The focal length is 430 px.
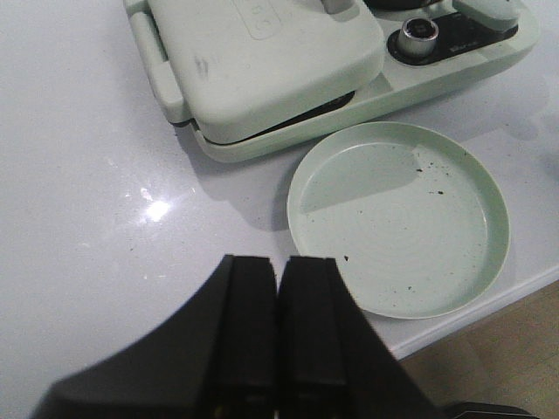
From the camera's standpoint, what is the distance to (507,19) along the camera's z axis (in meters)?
0.365

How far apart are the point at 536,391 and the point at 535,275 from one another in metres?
0.858

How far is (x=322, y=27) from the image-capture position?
34.1 cm

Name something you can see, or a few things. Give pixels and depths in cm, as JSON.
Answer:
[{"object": "white glossy desk", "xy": [86, 175], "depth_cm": 41.4}]

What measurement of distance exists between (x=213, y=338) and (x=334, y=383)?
0.022 metres

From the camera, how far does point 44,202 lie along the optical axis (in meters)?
0.400

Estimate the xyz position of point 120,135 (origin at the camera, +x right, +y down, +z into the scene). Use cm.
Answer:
(-16.2, -5.7, 43.7)

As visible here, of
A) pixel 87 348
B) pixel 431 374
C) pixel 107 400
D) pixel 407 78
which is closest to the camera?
pixel 107 400

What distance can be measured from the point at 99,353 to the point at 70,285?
0.063m

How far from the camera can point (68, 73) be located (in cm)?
48.0

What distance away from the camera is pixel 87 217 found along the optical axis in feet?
1.287

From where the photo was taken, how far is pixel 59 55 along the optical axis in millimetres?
493

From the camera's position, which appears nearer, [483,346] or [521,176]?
[521,176]

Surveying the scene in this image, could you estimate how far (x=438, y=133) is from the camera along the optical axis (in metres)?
0.410

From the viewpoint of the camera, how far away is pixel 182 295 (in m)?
0.358

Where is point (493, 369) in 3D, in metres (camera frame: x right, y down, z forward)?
(0.513, 0.427, 1.043)

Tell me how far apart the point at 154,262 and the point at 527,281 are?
0.315 m

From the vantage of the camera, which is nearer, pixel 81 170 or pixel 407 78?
pixel 407 78
